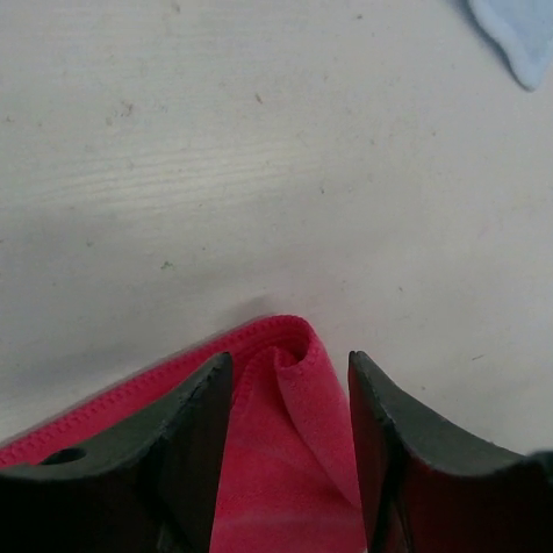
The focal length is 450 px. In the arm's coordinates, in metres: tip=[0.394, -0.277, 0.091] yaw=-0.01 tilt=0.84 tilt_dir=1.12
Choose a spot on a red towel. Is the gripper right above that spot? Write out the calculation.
Red towel: pixel (289, 500)
Going straight down, the gripper lands at: (226, 317)
Offset right in the picture ≈ 0.030 m
Offset up in the picture ≈ -0.097 m
Picture right, in the arm's axes = (cos(yaw), sin(yaw)) = (cos(-0.01), sin(-0.01)) = (1.000, -0.010)
Picture up, in the arm's axes = (-sin(yaw), cos(yaw)) = (0.010, 1.000)
Move = offset right × picture right + offset up × picture up = 0.030 × (1.000, -0.010) + (-0.097) × (0.010, 1.000) = (0.029, -0.097) m
Goal = tip + move = (0.394, -0.277) + (0.029, -0.097) = (0.423, -0.374) m
Length of the move = √(0.029² + (-0.097)²) = 0.101 m
Lined up (within 0.02 m)? 0.101 ≥ 0.02, so no
